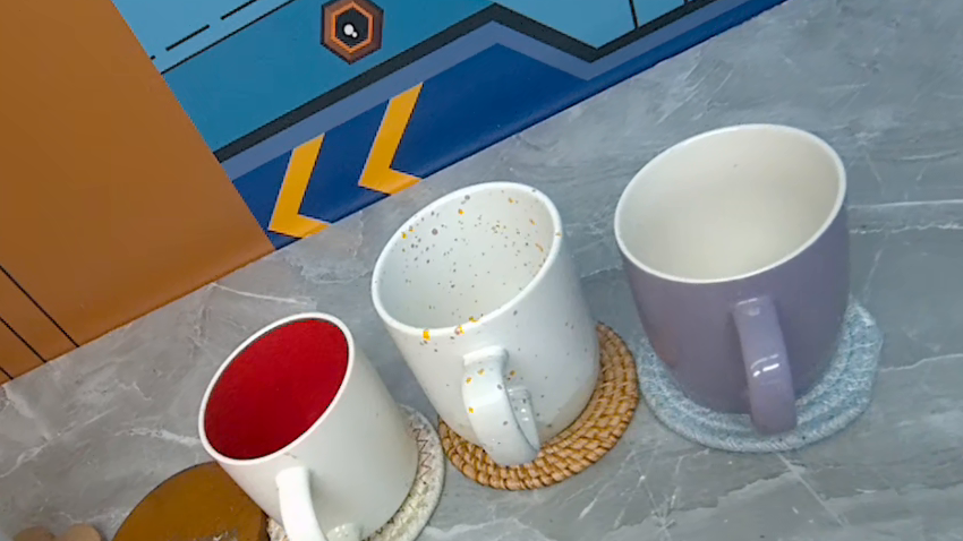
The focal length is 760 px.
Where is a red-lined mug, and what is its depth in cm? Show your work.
Position in the image: (327, 482)
Endpoints: (239, 346), (388, 520)
Size in the image = √((388 - 239)² + (520 - 346)²) = 229 px
True size ≈ 11.1 cm
Distance = focal length × true size / size in the image = 760 × 11.1 / 229 = 36.8 cm
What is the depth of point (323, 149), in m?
0.591
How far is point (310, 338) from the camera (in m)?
0.380
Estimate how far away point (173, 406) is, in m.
0.536
